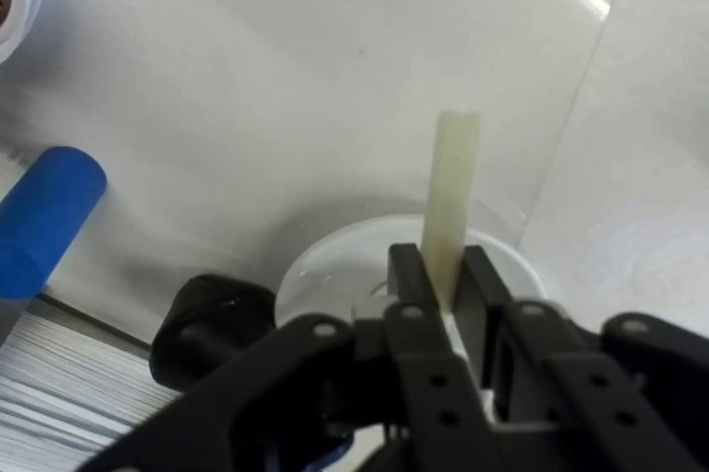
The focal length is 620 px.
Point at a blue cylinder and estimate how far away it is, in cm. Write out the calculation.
Pixel: (12, 252)
Opposite edges: (5, 198), (66, 247)
Span in the image = √((66 - 5)² + (247 - 198)²) = 78 px
Physical span ≈ 2.9 cm
Depth = focal length · physical span / span in the image = 620 · 2.9 / 78 = 23.1 cm
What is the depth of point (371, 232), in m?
0.26
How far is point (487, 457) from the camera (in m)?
0.08
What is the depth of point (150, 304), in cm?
32.1
